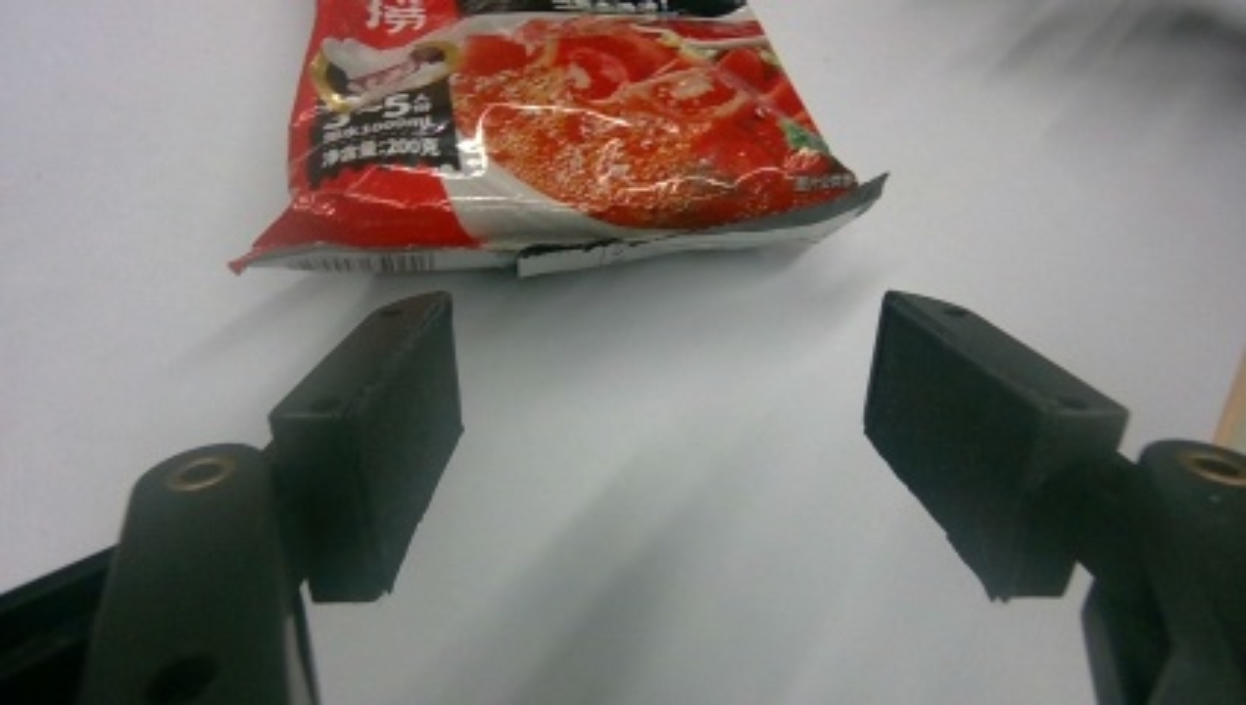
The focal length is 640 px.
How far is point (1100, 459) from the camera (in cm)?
7.1
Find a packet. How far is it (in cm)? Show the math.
Location: (574, 139)
Edges: (292, 138), (821, 138)
Size in pixels = 821 − 292 = 529 px
True size ≈ 12.9 cm
Distance from the camera = focal length × true size ÷ size in pixels = 640 × 12.9 ÷ 529 = 15.6 cm
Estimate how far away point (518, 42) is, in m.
0.172
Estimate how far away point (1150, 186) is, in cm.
23.9
